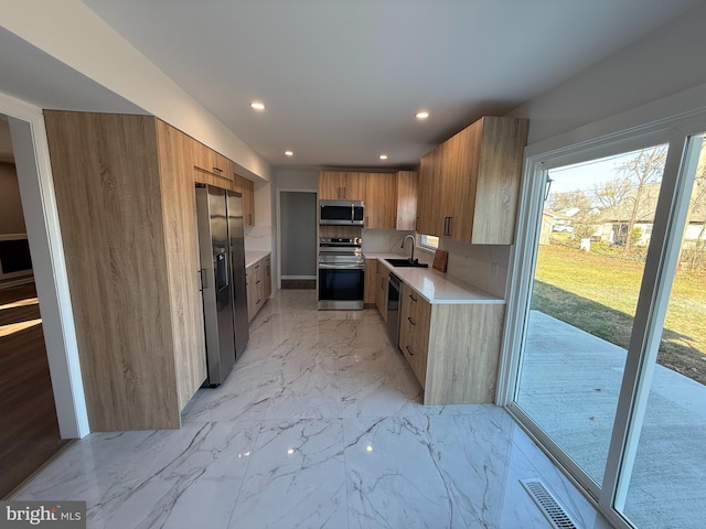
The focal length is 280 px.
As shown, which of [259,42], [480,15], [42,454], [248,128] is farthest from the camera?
[248,128]

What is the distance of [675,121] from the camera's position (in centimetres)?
121

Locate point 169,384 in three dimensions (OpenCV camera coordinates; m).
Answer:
(-1.29, 0.84, 1.95)

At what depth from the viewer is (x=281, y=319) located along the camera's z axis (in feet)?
13.8

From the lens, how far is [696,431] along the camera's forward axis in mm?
1212

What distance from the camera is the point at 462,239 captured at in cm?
232

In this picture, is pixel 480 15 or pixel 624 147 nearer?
pixel 480 15

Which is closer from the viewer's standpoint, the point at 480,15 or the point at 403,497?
the point at 480,15

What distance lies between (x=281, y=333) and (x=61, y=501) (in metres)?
2.31

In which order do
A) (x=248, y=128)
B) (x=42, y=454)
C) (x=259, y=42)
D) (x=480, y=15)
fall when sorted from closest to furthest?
1. (x=480, y=15)
2. (x=259, y=42)
3. (x=42, y=454)
4. (x=248, y=128)

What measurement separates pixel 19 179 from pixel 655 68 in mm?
3359

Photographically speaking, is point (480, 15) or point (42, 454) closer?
point (480, 15)

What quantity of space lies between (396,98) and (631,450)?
2.52m

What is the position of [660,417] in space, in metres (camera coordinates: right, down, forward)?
(1.49, 0.74, 1.35)

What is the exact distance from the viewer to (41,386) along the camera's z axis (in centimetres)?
243

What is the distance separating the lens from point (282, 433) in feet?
6.52

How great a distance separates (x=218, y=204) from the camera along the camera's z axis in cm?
237

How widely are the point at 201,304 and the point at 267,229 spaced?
2.85 m

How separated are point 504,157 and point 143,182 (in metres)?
2.49

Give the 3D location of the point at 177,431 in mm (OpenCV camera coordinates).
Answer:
(-1255, 1192, 1985)

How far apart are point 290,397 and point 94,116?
7.79 feet

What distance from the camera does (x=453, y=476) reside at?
1.68 m

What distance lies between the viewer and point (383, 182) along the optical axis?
4703 mm
